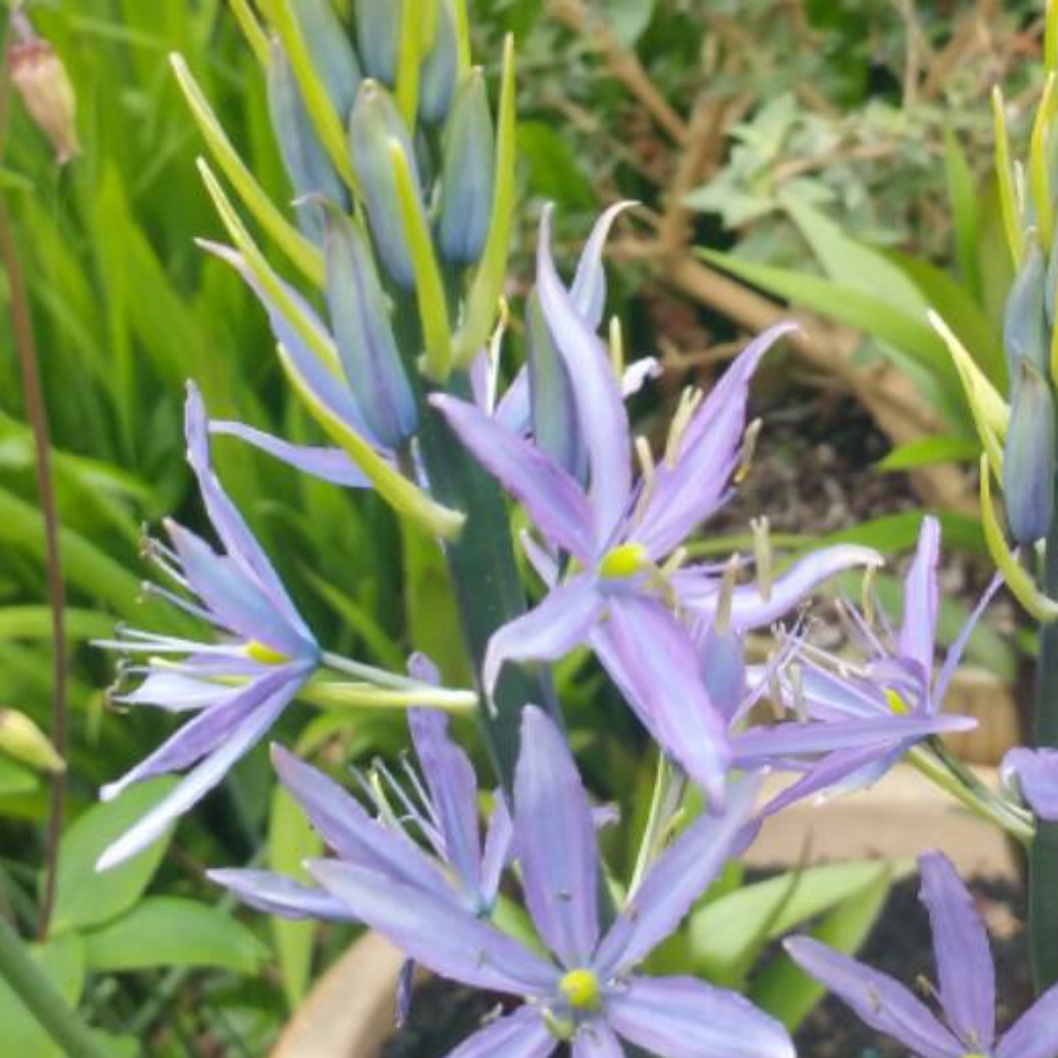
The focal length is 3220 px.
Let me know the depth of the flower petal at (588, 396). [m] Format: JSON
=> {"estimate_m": 0.43}
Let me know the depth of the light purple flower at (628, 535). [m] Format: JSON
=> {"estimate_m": 0.44}
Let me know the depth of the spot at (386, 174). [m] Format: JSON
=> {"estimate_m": 0.42}
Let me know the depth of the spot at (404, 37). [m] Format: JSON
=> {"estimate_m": 0.42}
